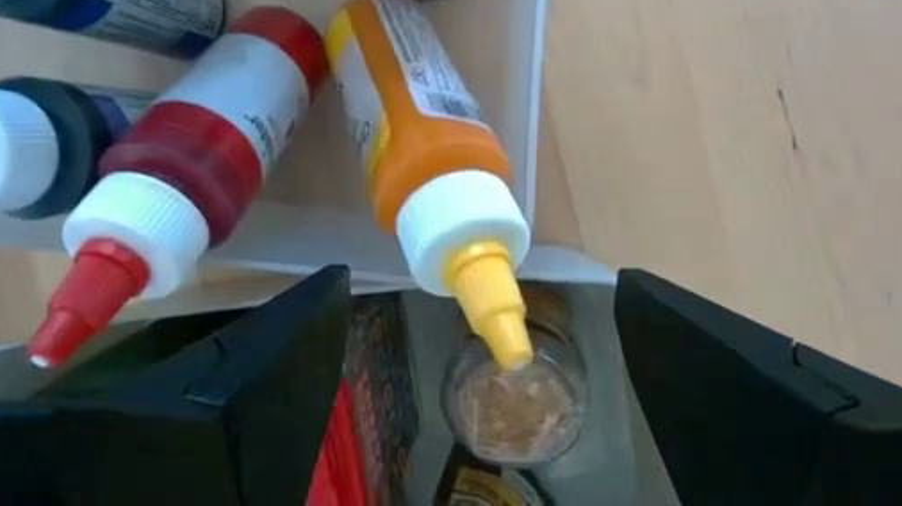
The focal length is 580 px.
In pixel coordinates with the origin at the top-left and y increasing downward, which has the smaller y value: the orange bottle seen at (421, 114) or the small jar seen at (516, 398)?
the orange bottle

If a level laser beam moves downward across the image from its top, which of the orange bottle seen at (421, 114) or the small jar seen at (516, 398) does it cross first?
the orange bottle

